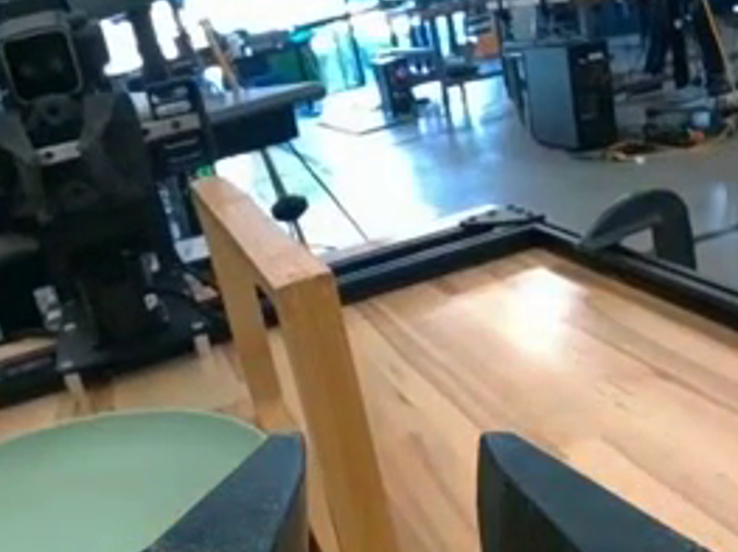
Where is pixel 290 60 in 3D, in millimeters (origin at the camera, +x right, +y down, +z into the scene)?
(-476, -1279, 5438)

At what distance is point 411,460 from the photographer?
503mm

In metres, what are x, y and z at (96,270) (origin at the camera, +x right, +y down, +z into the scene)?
(-0.223, -0.004, 0.730)

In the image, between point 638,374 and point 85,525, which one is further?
point 638,374

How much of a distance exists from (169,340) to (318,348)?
0.480 metres

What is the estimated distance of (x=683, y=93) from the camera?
5295mm

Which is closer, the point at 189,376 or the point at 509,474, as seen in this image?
the point at 509,474

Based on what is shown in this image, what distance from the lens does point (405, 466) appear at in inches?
19.61

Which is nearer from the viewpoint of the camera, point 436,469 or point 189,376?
point 436,469

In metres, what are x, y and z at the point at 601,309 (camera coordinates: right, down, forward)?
(0.165, 0.025, 0.660)

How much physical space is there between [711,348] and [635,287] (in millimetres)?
131

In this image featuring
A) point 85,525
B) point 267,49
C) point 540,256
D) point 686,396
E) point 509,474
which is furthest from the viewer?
point 267,49

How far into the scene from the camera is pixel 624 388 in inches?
21.19

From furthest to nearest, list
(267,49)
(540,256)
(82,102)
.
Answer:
(267,49) > (540,256) > (82,102)

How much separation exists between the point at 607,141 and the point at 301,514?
531.6 cm

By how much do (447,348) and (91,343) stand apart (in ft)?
1.003

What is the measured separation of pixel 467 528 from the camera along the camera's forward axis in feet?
1.414

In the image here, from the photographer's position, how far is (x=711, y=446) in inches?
17.99

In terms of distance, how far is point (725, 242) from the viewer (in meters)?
3.307

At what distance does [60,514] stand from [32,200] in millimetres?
196

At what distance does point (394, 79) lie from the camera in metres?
5.546

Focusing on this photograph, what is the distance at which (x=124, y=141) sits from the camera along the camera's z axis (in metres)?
0.578

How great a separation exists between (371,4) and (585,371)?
17.086ft
